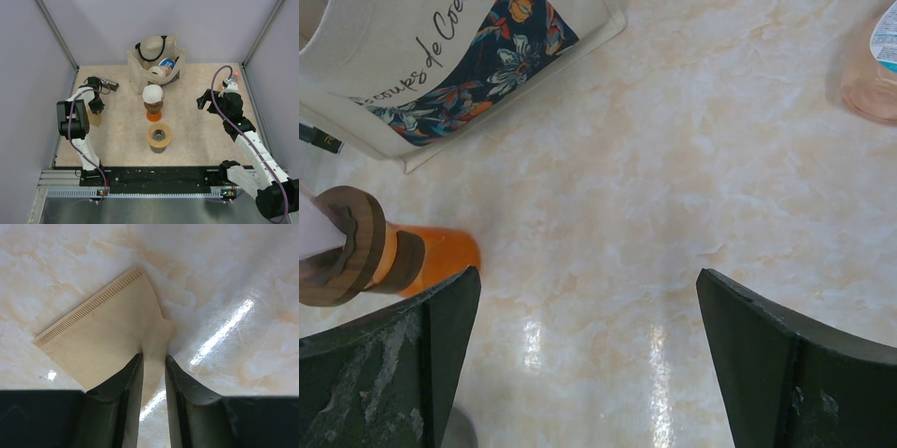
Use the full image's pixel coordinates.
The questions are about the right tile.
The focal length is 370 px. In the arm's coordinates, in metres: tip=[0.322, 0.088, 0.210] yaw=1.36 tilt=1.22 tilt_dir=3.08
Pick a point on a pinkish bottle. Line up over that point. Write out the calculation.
Pinkish bottle: at (874, 84)
Where the gripper would land: (671, 315)
Offset right in the image ≈ 0.172 m
Offset up in the image ≈ 0.163 m
Image right, in the arm's axes = (cos(yaw), sin(yaw)) = (cos(1.36), sin(1.36)) = (0.209, 0.978)
Image up, in the arm's axes = (-sin(yaw), cos(yaw)) = (-0.978, 0.209)
Move = offset right * image right + offset up * image up = 0.172 * (0.209, 0.978) + 0.163 * (-0.978, 0.209) = (-0.123, 0.202) m
Goal = tip + move = (0.322, 0.088) + (-0.123, 0.202) = (0.199, 0.290) m
Length of the move = sqrt((-0.123)^2 + 0.202^2) = 0.237 m
Already lined up (within 0.02 m)? 0.237 >= 0.02, so no
